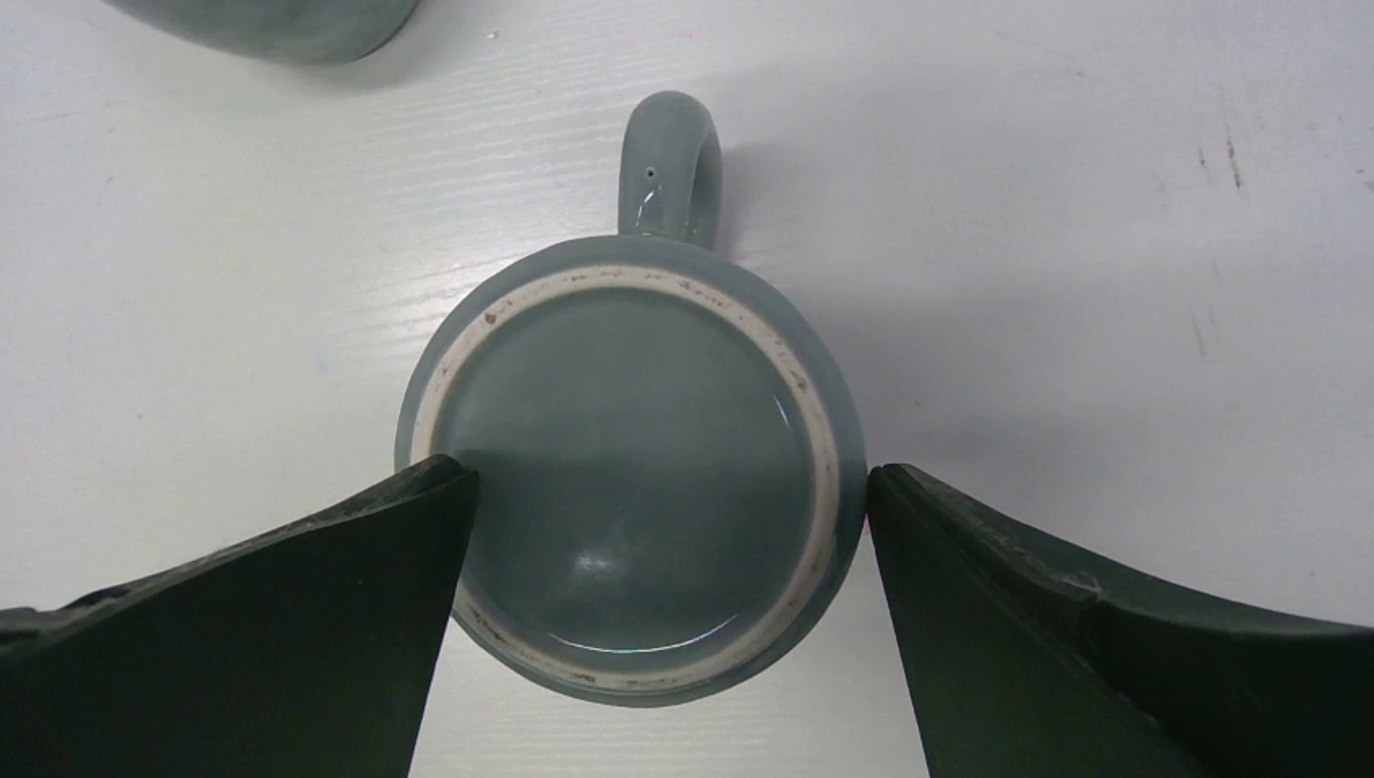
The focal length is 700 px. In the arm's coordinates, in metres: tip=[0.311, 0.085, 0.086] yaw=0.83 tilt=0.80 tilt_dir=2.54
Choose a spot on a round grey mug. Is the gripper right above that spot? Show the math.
Round grey mug: pixel (627, 384)
Spot straight below the gripper: (669, 471)
Offset right in the picture ≈ -0.007 m
Offset up in the picture ≈ 0.019 m
Picture right, in the arm's axes = (cos(yaw), sin(yaw)) = (cos(0.83), sin(0.83)) = (0.675, 0.738)
Picture up, in the arm's axes = (-sin(yaw), cos(yaw)) = (-0.738, 0.675)
Move = offset right * picture right + offset up * picture up = -0.007 * (0.675, 0.738) + 0.019 * (-0.738, 0.675) = (-0.019, 0.008) m
Target = tip + move = (0.311, 0.085) + (-0.019, 0.008) = (0.292, 0.093) m
Distance to move = sqrt((-0.019)^2 + 0.008^2) = 0.021 m
Lined up (within 0.02 m)? 0.021 >= 0.02, so no
